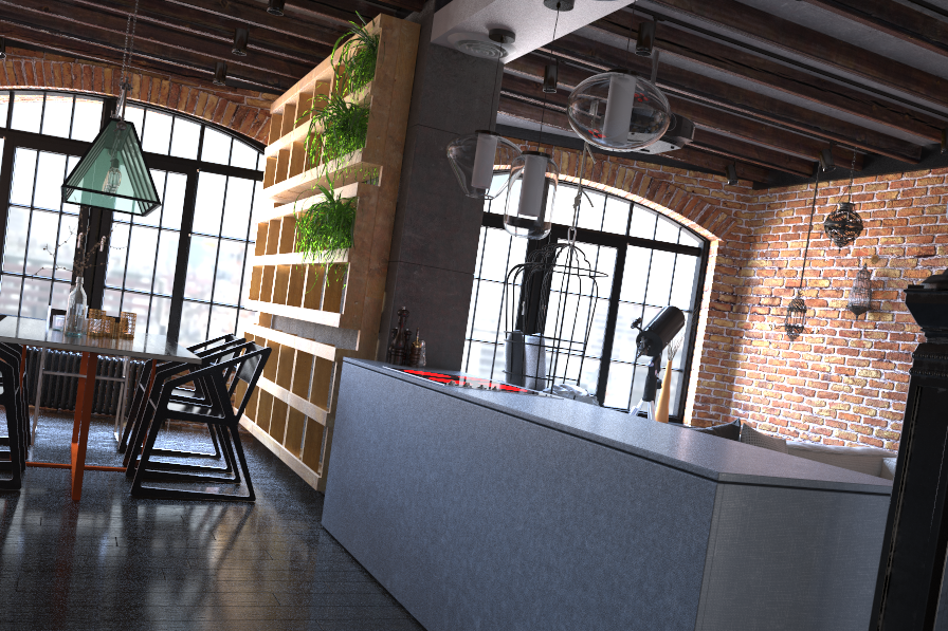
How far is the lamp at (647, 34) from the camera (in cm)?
462.2
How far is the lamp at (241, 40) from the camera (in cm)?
573.8
